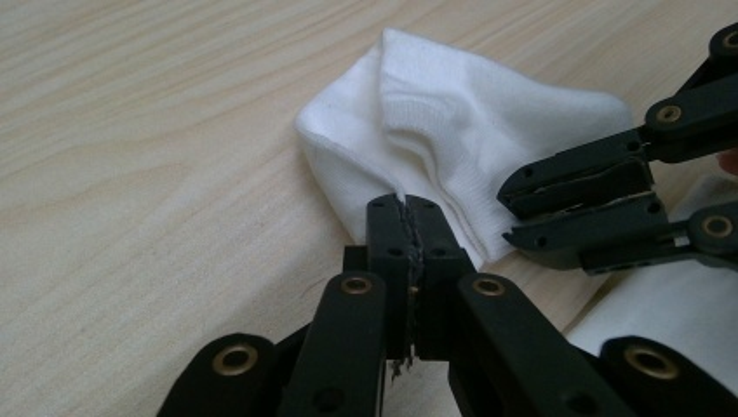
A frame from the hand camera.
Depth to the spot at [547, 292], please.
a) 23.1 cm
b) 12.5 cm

b

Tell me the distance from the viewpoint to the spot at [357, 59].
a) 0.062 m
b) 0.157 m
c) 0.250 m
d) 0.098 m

b

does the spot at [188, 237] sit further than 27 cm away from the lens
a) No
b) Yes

a

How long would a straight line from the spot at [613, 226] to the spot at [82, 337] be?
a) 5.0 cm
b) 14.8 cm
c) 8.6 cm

b

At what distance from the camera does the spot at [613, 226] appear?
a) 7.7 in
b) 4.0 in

b

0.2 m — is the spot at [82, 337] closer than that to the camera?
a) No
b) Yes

b

